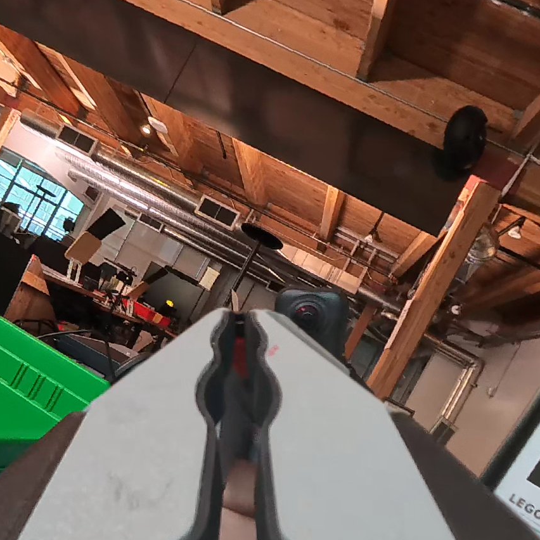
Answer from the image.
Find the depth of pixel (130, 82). 441.3 cm
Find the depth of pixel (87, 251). 364.3 cm
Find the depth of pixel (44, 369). 46.2 cm
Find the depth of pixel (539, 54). 364.0 cm
